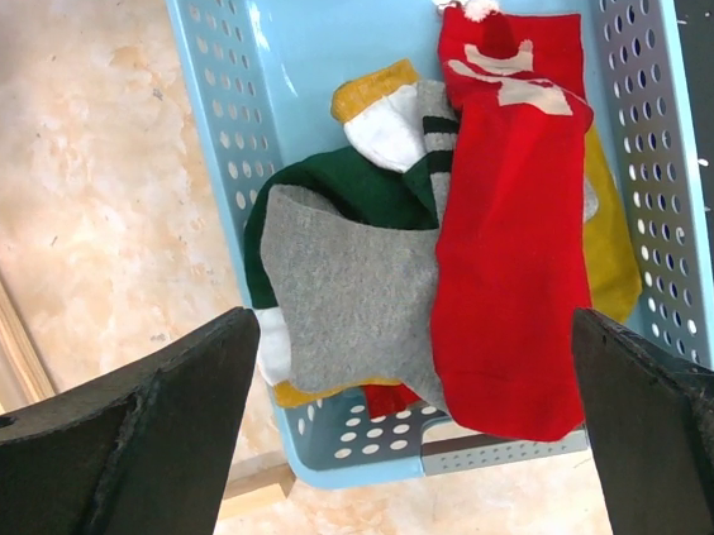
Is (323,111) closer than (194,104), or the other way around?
(194,104)

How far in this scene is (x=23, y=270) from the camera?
37.9 cm

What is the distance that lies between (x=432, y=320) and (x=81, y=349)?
261mm

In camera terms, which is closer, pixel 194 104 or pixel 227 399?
pixel 227 399

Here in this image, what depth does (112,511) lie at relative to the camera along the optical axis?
0.276 feet

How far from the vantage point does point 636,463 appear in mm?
101

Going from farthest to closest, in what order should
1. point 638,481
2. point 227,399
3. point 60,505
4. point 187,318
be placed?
point 187,318 > point 227,399 > point 638,481 > point 60,505

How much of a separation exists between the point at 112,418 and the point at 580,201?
0.641ft

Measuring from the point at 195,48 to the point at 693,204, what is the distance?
23.1 centimetres

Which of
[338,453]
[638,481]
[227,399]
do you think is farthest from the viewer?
[338,453]

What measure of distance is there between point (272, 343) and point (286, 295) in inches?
1.56

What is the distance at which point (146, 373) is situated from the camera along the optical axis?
102mm

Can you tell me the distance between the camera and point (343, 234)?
0.231m

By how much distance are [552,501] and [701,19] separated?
0.982ft

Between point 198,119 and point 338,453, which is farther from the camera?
point 338,453

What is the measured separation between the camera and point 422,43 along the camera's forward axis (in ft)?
1.000

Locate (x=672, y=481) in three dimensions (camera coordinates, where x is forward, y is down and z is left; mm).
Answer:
(86, 36, -52)

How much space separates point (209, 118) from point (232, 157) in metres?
0.023

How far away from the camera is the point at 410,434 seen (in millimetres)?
286

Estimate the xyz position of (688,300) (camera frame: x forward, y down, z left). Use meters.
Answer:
(0.243, 0.016, -0.156)

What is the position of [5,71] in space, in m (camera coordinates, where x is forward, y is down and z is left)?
(0.357, -0.122, 0.217)

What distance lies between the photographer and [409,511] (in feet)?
1.183

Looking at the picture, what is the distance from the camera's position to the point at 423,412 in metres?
0.304
